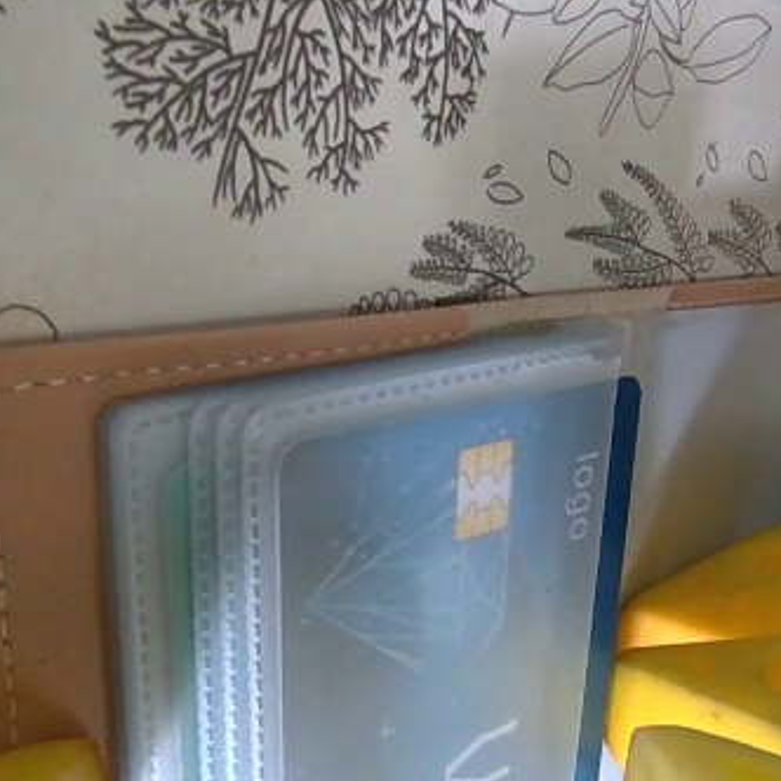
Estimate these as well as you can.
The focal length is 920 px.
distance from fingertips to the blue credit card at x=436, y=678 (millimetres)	19
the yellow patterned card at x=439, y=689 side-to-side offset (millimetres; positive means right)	Not visible
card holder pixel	x=19, y=537
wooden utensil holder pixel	Not in this picture
